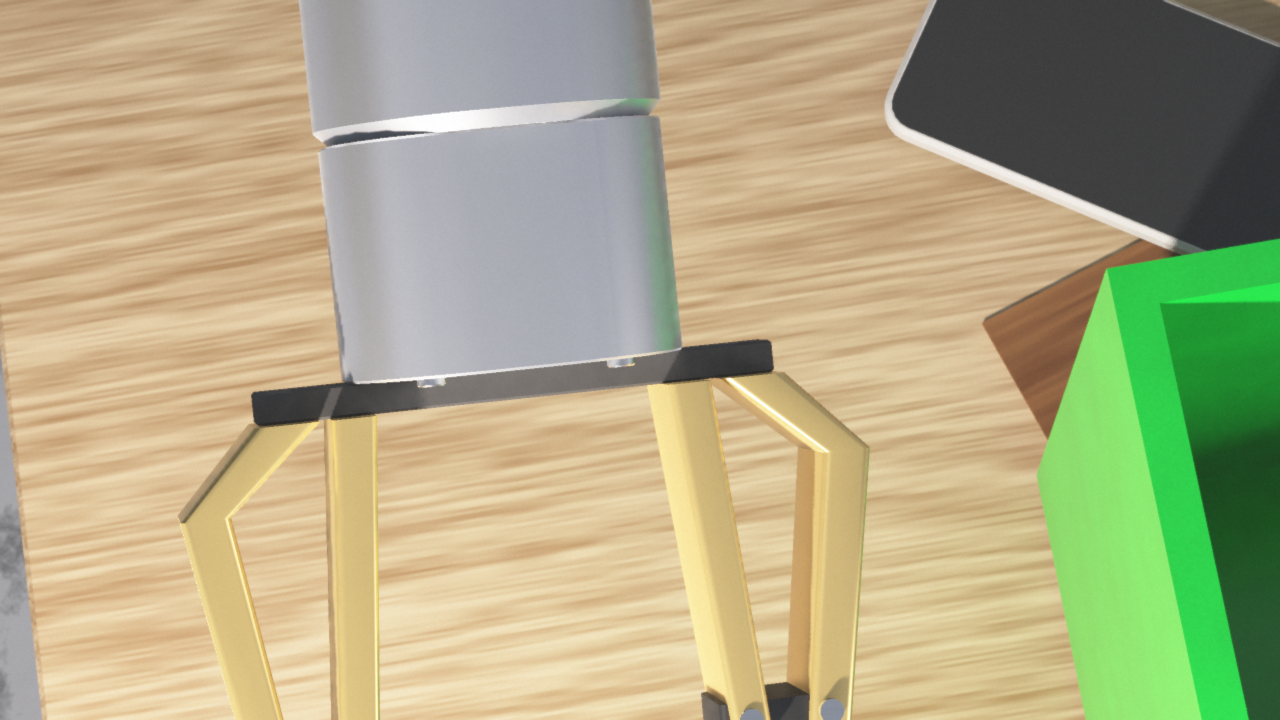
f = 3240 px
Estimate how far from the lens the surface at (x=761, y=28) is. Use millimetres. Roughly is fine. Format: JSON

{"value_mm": 990}

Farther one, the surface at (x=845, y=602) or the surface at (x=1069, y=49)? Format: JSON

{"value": "surface at (x=1069, y=49)"}

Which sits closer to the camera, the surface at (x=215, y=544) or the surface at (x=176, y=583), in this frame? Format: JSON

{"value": "surface at (x=215, y=544)"}

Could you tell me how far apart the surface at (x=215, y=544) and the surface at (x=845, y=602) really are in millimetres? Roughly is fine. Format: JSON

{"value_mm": 115}

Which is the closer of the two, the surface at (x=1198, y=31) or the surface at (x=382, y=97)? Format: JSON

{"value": "surface at (x=382, y=97)"}

